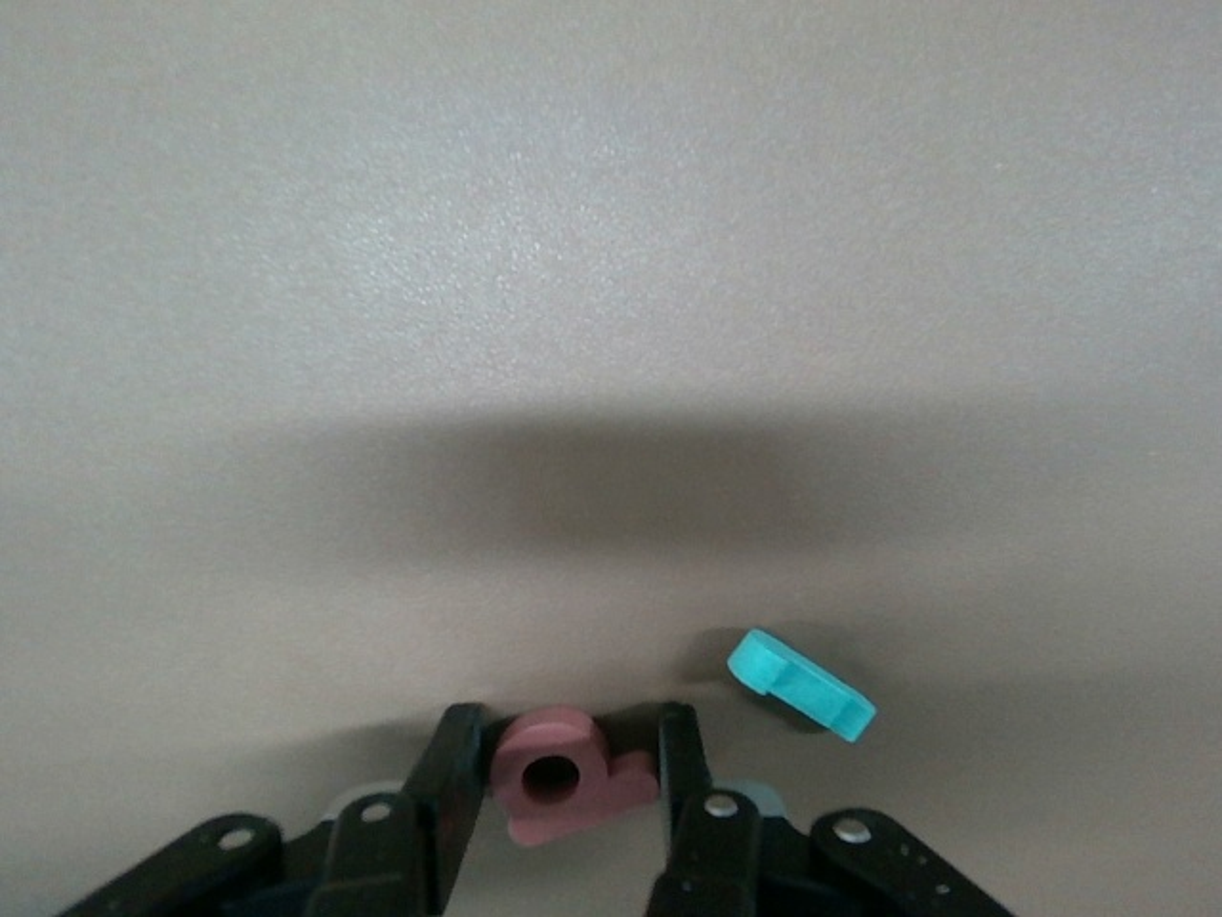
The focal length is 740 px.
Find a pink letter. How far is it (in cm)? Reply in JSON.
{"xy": [558, 778], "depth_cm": 15.6}
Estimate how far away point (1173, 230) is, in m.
0.147
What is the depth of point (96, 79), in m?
0.136
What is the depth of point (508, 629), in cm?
15.3
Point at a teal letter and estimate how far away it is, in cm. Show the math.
Position in the image: (802, 684)
Opposite edges: (789, 706), (816, 663)
Apparent size = √((816 − 789)² + (706 − 663)²) = 51 px
True size ≈ 1.0 cm
Depth = focal length × true size ÷ apparent size = 740 × 1.0 ÷ 51 = 14.5 cm
